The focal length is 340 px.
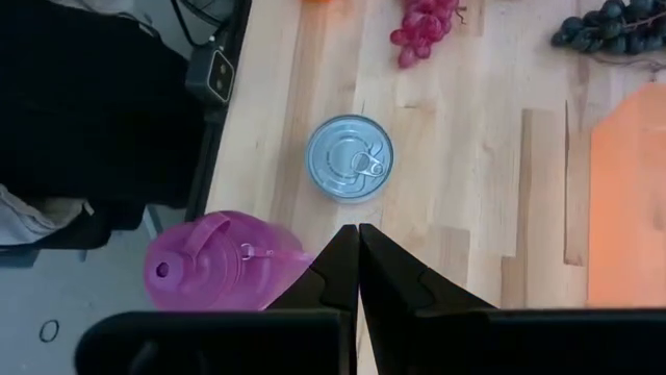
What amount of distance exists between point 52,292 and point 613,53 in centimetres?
169.3

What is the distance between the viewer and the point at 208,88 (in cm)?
34.0

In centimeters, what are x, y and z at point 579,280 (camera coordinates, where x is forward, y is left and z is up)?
(31.5, -23.4, -9.1)

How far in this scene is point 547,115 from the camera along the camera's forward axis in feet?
1.151

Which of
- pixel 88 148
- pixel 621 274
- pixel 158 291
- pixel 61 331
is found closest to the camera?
pixel 158 291

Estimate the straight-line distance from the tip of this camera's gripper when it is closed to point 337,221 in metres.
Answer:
0.240

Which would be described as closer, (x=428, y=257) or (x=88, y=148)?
(x=428, y=257)

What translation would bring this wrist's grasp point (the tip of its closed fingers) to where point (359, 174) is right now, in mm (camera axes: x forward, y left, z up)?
(215, -17, 28)

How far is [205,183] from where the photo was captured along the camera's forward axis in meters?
0.370

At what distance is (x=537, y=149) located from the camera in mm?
345

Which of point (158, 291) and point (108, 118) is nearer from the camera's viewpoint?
point (158, 291)

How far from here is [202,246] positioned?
0.547 ft

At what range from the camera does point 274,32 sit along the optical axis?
0.401 meters

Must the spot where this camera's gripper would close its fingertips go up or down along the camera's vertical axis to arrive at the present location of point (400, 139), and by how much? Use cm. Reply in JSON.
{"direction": "up", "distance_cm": 6.6}

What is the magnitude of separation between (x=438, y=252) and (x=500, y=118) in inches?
6.14

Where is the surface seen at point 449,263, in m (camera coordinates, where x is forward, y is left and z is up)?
(0.330, -0.115, -0.077)

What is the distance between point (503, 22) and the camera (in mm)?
377

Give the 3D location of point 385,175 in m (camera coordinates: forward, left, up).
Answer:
(0.322, -0.052, 0.008)

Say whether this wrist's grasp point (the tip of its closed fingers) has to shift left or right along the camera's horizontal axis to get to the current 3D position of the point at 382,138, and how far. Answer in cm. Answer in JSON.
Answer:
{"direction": "right", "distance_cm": 4.0}

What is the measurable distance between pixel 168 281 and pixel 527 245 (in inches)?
12.47

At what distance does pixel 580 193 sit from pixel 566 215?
2.6cm

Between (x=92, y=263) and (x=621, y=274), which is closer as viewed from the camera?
(x=621, y=274)

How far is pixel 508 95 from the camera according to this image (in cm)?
35.9

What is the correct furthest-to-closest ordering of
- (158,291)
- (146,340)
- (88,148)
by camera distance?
(88,148)
(158,291)
(146,340)

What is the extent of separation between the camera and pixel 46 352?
120.8 cm

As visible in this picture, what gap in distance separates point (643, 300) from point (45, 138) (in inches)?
31.11

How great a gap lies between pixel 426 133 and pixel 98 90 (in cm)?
52.7
